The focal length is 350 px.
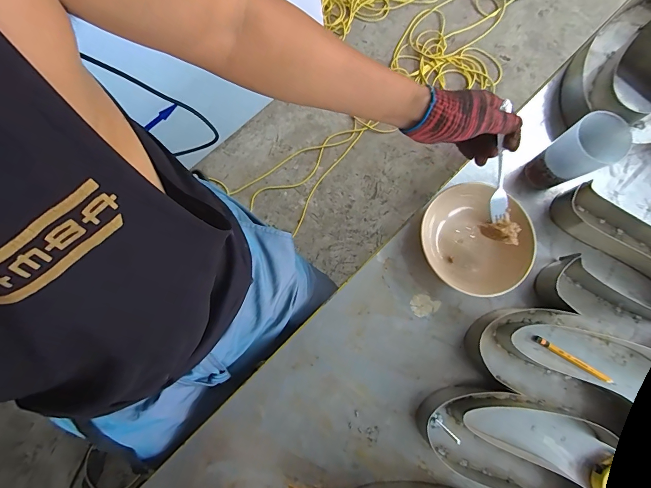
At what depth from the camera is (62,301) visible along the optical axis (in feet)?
0.754

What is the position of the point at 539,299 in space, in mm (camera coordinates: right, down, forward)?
(337, 88, 558)

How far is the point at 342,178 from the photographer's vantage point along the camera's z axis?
1.377 m

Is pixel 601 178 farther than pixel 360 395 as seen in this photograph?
Yes

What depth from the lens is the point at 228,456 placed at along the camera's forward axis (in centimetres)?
51.1

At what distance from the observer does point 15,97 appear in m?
0.162

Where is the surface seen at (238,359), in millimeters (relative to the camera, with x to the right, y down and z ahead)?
(-135, 179, 545)

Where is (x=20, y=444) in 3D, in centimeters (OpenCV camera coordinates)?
(-105.1, 69.3, 120.8)

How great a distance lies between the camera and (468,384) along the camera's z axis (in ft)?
1.746

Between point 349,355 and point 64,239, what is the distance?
420 mm

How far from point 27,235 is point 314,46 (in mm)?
317

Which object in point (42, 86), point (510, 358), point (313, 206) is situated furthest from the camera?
point (313, 206)

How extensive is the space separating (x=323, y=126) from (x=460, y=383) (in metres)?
1.145

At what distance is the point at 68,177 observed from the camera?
7.47 inches

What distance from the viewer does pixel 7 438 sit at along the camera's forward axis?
3.928 feet

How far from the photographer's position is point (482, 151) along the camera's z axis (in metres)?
0.477

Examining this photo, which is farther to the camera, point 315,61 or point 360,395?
point 360,395

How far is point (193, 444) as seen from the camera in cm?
52.0

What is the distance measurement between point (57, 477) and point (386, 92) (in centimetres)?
157.2

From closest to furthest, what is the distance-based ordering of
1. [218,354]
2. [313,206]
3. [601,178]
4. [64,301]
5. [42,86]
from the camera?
[42,86] < [64,301] < [218,354] < [601,178] < [313,206]

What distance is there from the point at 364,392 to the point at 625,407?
383mm

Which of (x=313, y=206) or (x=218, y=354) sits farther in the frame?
(x=313, y=206)

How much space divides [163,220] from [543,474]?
0.612 meters
